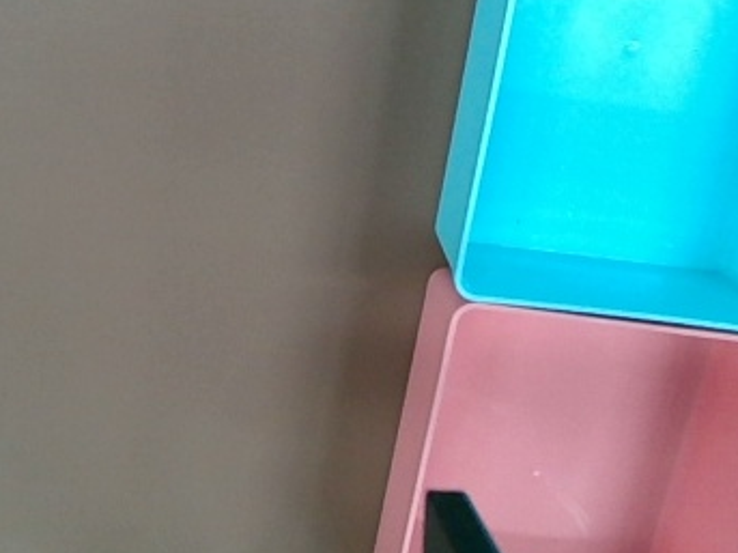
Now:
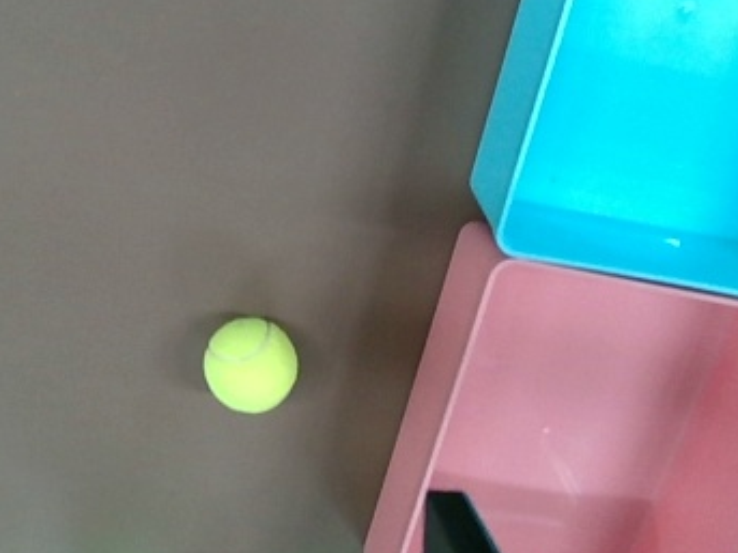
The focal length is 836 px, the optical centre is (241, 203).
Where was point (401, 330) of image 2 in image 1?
[381, 380]
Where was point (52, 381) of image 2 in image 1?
[41, 451]
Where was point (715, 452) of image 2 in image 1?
[708, 487]
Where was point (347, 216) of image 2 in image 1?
[317, 270]
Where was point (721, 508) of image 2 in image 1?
[719, 545]
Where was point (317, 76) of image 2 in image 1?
[276, 136]
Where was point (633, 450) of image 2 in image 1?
[628, 489]
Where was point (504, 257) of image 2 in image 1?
[464, 301]
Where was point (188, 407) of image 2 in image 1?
[176, 469]
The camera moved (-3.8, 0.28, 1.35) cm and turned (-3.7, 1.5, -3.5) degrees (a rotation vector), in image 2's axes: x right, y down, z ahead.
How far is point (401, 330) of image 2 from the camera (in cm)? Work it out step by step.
Match in image 1: (381, 380)
Lens distortion: small
Without the rotation = (381, 380) rotated by (3.7, -1.5, 3.5) degrees = (348, 331)
Disparity in x = 348 − 401 = -53 px
Pixels from centre = 348 − 241 = 107 px
Depth = (focal length × move right − pixels from centre × move ahead) ÷ disparity = (836 × (-3.8) − 107 × 1.35) ÷ (-53) = (-3176.8 − 144.45) ÷ (-53) = -3321.25 ÷ (-53) = 62.7 cm
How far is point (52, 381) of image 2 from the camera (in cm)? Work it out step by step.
Match in image 1: (41, 451)
Lens distortion: small
Without the rotation = (41, 451) rotated by (3.7, -1.5, 3.5) degrees = (8, 382)
Disparity in x = 8 − 52 = -44 px
Pixels from centre = 8 − 241 = -233 px
Depth = (focal length × move right − pixels from centre × move ahead) ÷ disparity = (836 × (-3.8) − (-233) × 1.35) ÷ (-44) = (-3176.8 − (-314.55)) ÷ (-44) = -2862.25 ÷ (-44) = 65.1 cm
